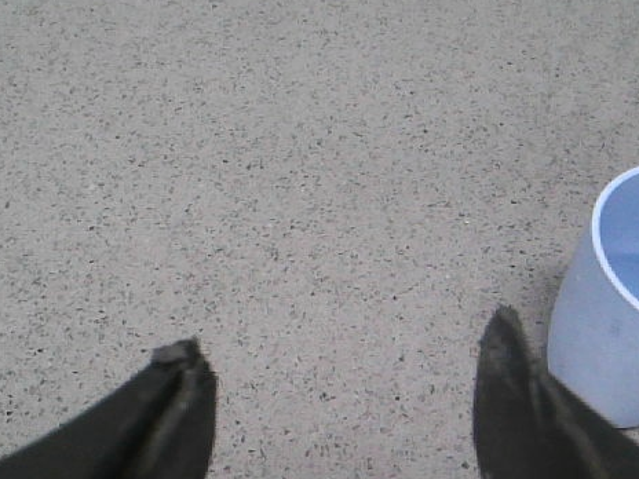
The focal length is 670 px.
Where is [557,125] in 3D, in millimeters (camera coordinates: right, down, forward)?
(146, -70, 407)

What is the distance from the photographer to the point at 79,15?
0.467m

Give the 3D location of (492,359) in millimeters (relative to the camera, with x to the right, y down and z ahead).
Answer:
(30, 21, 115)

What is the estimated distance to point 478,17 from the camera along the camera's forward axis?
470 mm

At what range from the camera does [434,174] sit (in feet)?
1.260

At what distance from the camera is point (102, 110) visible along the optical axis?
413 millimetres

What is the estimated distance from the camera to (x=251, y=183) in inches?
14.95

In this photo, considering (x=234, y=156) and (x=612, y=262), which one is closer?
(x=612, y=262)

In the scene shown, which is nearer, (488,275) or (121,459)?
(121,459)

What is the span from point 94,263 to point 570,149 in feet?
0.902

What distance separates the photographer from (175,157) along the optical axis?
391 mm

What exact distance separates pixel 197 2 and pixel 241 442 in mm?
316

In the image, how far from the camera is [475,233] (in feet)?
1.178

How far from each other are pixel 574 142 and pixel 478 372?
315 mm

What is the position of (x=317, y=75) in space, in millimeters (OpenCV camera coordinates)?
(-1, -106, 434)

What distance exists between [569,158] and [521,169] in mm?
32

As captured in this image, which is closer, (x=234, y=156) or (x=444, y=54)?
(x=234, y=156)

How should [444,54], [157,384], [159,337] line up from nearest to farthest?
[157,384] → [159,337] → [444,54]

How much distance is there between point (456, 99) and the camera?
1.382ft

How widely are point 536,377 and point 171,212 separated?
11.58 inches

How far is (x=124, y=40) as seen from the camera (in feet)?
1.484

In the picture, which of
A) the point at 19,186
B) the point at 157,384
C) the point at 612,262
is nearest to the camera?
the point at 157,384

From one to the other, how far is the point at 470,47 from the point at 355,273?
0.199 meters
